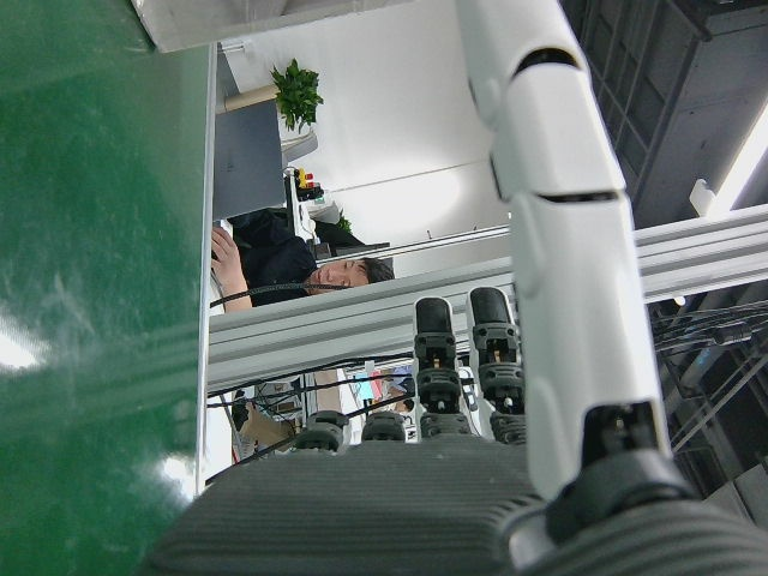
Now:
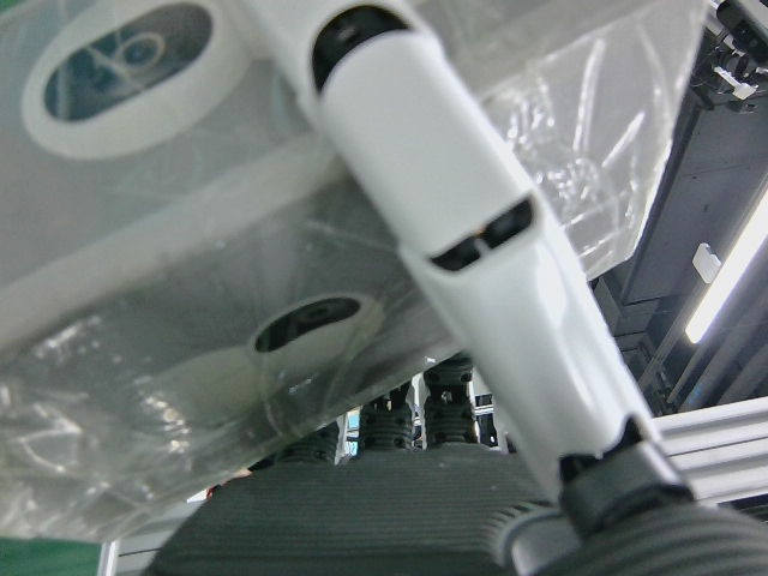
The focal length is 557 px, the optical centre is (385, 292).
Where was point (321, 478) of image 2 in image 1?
on the gripper
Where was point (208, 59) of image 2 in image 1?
out of view
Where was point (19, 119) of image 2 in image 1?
out of view
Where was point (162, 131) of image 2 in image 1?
out of view
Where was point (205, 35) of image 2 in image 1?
out of view
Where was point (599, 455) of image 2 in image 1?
on the gripper
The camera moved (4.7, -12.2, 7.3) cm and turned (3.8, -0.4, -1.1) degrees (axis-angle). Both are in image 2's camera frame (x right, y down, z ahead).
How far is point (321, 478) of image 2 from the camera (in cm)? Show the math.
In image 1: it moves with the camera, so can't triangulate
Estimated depth ≈ 9.4 cm
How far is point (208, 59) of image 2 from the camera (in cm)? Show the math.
In image 1: out of view, so can't triangulate
Estimated depth ≈ 12.8 cm
